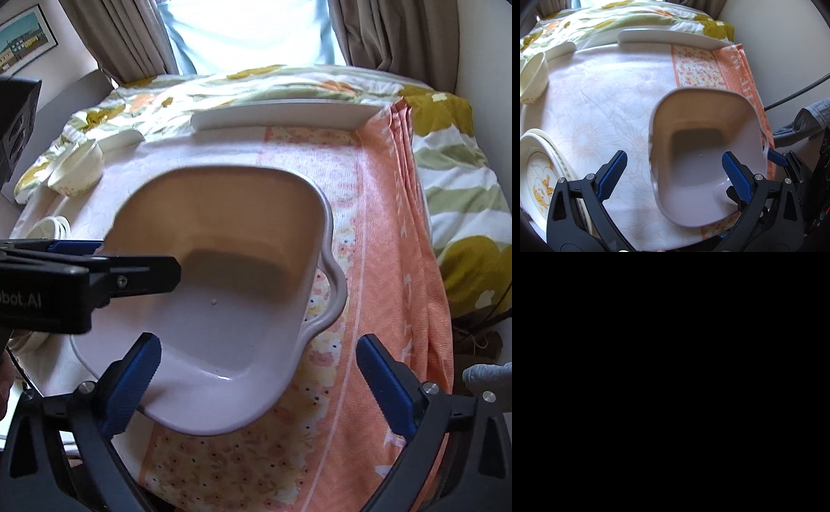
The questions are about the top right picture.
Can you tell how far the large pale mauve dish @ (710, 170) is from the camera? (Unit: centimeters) around 16.9cm
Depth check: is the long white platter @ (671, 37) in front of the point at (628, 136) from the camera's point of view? no
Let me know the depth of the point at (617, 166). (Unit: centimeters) around 8.9cm
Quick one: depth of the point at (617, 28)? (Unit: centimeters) around 40.0cm
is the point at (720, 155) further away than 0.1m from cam yes
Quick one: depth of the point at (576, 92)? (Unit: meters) around 0.156m
